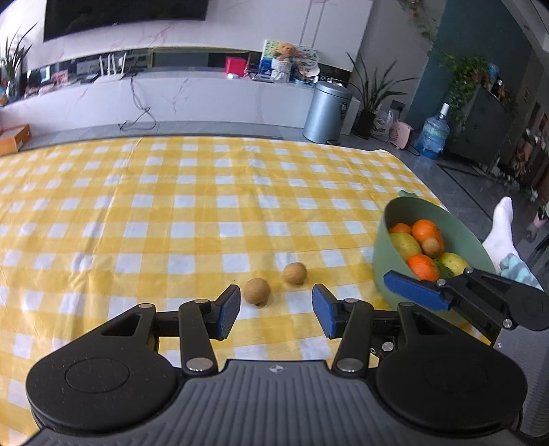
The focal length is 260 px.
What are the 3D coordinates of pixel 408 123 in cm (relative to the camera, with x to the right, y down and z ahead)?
(133.6, -106.4, 217.0)

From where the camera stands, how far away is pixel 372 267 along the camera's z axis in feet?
0.997

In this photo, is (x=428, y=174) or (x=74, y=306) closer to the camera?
(x=74, y=306)

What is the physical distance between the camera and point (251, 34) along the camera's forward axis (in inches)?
54.06

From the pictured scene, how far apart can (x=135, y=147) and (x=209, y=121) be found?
1.251 m

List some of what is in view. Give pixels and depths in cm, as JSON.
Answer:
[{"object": "green bowl", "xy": [384, 254], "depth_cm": 25.8}, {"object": "yellow checked tablecloth", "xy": [171, 213], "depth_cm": 32.1}]

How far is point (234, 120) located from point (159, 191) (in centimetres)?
140.3

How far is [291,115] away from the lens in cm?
165.3

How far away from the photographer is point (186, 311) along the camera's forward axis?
0.092m

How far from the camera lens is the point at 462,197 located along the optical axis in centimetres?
164.7

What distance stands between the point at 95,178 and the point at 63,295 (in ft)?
0.728

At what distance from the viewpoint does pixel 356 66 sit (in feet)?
5.507

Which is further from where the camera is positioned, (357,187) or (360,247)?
(357,187)

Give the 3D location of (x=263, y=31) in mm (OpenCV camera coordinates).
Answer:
(-81, -1361, 1370)

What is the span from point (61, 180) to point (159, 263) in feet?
0.896

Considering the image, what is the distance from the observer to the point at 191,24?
1215mm

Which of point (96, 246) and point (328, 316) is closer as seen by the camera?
point (328, 316)

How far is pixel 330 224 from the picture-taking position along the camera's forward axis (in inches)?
14.61
